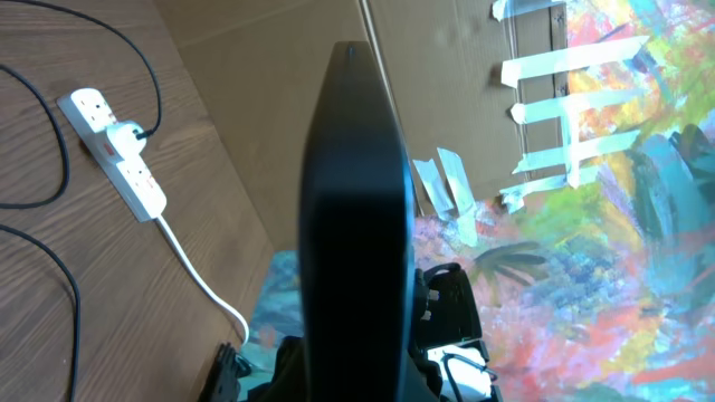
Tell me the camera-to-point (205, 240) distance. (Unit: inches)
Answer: 29.2
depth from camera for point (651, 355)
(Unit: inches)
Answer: 51.3
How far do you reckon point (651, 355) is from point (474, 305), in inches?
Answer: 58.5
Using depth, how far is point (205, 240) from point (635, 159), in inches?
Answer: 43.4
